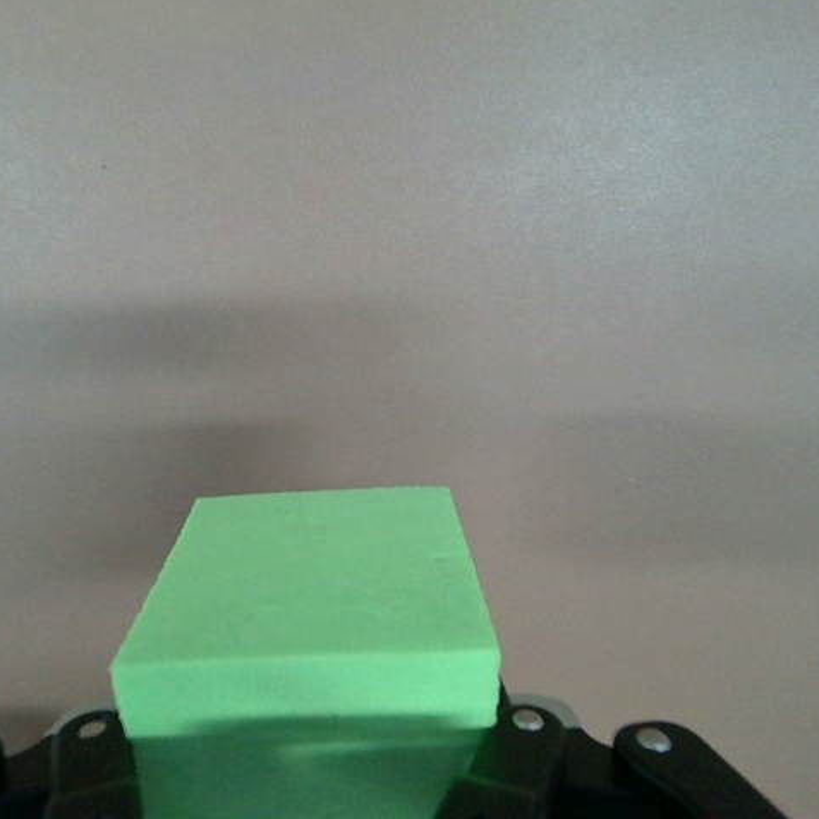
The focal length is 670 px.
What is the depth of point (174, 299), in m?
0.303
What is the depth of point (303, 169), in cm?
28.5
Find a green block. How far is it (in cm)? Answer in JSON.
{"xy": [308, 660], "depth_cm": 10.3}
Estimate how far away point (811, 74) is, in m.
0.264
